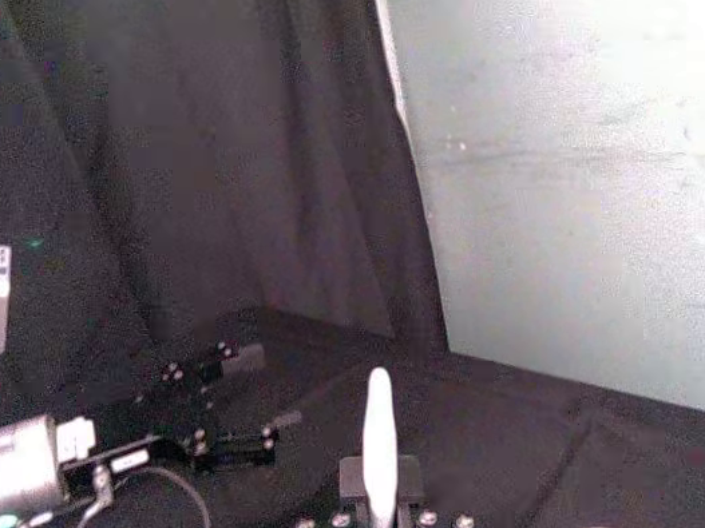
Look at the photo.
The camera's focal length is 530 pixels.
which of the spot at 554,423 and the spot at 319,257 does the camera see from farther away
I'd go with the spot at 319,257.

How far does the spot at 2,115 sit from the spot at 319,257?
About 48.3 cm apart.

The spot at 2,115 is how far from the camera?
About 63.2 cm from the camera.

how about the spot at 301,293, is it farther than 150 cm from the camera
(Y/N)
N

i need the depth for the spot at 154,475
Its depth is about 48.0 cm.

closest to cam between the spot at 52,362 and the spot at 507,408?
The spot at 507,408, by the look of it.

